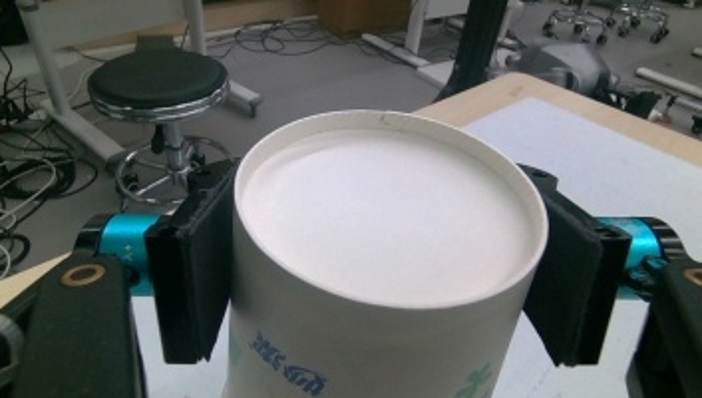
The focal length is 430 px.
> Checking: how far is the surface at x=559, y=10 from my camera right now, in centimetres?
Estimated at 308.5 centimetres.
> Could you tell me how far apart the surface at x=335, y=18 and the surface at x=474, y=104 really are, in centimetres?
It's about 212.6 centimetres.
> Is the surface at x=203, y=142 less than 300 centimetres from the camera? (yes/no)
yes
